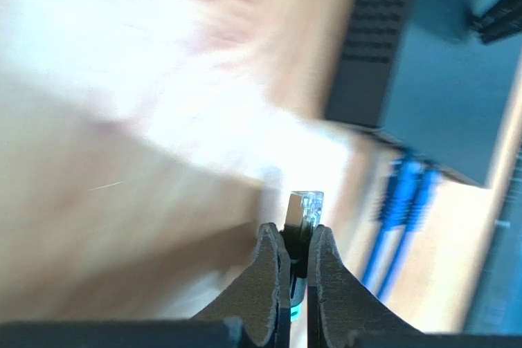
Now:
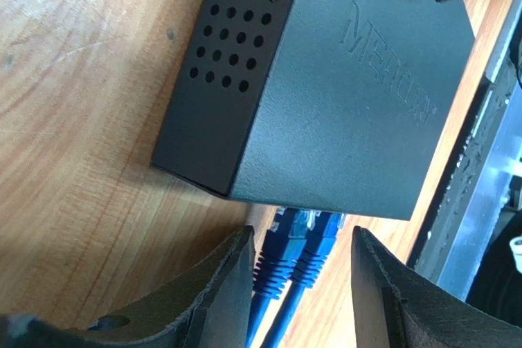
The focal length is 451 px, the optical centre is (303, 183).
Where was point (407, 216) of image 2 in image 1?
[488, 183]
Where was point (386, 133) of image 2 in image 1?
[469, 105]
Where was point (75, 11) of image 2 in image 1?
[295, 21]
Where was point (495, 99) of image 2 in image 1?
out of view
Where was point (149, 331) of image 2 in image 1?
on the gripper
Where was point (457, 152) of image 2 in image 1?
out of view
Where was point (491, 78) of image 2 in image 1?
out of view
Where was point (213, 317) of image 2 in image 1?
on the gripper
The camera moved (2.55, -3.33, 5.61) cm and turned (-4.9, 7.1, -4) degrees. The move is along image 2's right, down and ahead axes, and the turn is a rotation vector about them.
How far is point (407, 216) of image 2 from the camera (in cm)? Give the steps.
Same point in image 1: (488, 183)
Lens distortion: small
Without the rotation = (488, 183) rotated by (4.9, -7.1, 4) degrees = (427, 156)
Shift in y = 156 - 216 = -60 px
Pixels from centre = 156 - 183 = -27 px
Depth = (focal length * move down - pixels from centre * move ahead) / shift = (451 * (-3.33) - (-27) * 5.61) / (-60) = (-1501.83 - (-151.47)) / (-60) = -1350.36 / (-60) = 22.5 cm
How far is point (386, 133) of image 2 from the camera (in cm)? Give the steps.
Same point in image 1: (469, 105)
Lens distortion: small
Without the rotation = (469, 105) rotated by (4.9, -7.1, 4) degrees = (416, 78)
Shift in y = 78 - 133 = -55 px
Pixels from centre = 78 - 183 = -105 px
Depth = (focal length * move down - pixels from centre * move ahead) / shift = (451 * (-3.33) - (-105) * 5.61) / (-55) = (-1501.83 - (-589.05)) / (-55) = -912.78 / (-55) = 16.6 cm
